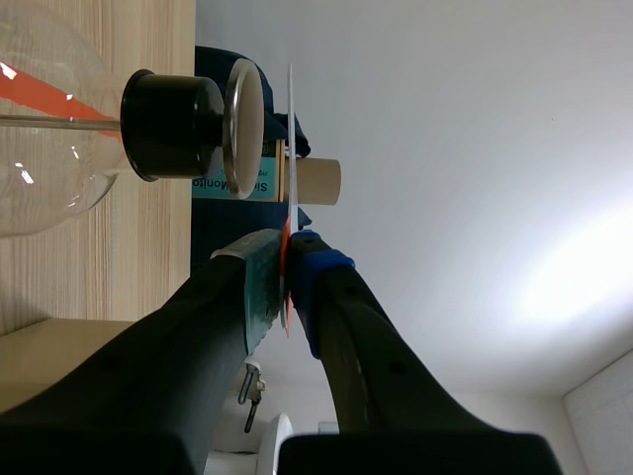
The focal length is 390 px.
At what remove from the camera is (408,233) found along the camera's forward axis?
1336mm

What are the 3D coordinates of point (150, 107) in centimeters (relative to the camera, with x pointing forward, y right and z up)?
(12.5, -5.6, 4.2)

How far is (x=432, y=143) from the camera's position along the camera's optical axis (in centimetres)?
107.6

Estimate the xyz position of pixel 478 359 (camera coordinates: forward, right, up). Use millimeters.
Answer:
(1992, 806, -645)

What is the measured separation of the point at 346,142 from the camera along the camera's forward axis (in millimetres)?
1082

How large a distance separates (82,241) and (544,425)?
2.644 meters

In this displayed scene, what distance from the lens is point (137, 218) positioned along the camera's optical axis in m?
0.370

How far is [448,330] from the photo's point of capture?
70.54 inches

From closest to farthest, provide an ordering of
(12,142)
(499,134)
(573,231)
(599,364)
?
(12,142), (499,134), (573,231), (599,364)

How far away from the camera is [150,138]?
4.97 inches

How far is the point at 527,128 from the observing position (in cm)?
103.0

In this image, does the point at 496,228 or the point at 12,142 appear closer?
the point at 12,142

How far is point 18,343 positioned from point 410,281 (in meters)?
1.431

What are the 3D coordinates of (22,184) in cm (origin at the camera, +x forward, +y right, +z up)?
(12.8, -10.1, 1.7)

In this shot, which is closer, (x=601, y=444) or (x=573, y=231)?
(x=573, y=231)

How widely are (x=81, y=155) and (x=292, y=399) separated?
2475 millimetres

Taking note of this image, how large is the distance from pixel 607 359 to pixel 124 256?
7.574 ft

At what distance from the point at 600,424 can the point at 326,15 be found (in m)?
2.318

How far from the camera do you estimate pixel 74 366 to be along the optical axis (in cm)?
17.6

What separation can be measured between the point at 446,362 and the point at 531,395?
699 mm

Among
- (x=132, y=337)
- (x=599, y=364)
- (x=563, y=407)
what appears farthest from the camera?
(x=563, y=407)

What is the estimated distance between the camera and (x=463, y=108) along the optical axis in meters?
0.998

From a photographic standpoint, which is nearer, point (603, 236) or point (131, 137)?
point (131, 137)
